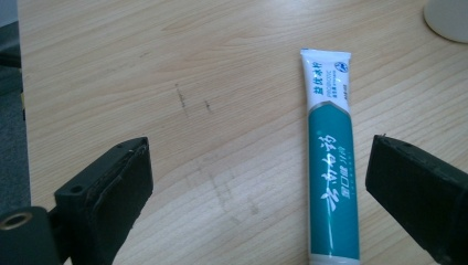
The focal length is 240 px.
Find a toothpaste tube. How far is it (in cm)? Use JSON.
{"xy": [333, 226], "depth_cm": 14.8}
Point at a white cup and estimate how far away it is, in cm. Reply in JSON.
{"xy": [446, 12], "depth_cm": 23.1}
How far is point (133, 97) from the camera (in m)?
0.236
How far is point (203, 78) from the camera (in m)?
0.237
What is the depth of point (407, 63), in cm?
22.3
